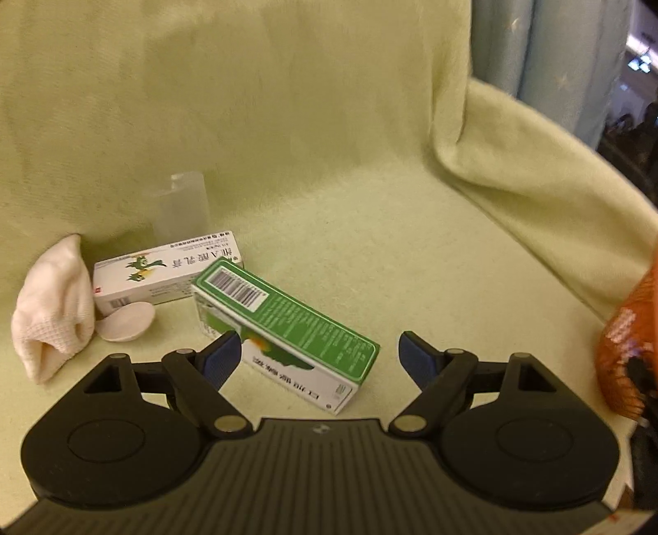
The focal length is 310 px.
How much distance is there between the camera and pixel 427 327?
231 mm

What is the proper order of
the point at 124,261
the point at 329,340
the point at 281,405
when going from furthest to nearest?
the point at 124,261 > the point at 281,405 > the point at 329,340

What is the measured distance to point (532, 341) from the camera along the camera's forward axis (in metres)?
0.234

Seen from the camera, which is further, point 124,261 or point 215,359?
point 124,261

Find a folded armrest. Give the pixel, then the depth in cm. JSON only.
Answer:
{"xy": [535, 185], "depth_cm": 30.7}

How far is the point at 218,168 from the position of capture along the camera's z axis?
0.230 meters

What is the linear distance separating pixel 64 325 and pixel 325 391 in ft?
0.547

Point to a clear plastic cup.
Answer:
[183, 206]

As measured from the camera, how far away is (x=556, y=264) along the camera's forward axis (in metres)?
0.311

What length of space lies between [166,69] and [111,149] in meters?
0.062

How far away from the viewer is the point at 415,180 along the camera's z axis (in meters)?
0.394

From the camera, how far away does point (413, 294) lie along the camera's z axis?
9.99 inches

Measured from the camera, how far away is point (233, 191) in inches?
10.12

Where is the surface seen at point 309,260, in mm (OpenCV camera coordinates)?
(-10, 0, 260)

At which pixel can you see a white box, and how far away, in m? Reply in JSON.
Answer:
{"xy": [165, 272], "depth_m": 0.197}

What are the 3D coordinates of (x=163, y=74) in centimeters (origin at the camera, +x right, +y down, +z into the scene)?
(-9.9, -11.7, 14.6)

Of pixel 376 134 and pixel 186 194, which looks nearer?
pixel 186 194

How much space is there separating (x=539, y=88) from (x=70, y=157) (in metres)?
0.520

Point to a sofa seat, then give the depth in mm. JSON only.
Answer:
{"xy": [391, 255], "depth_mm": 281}

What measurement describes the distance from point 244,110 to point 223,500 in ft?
0.775

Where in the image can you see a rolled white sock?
(54, 309)

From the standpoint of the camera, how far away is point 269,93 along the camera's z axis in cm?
21.3
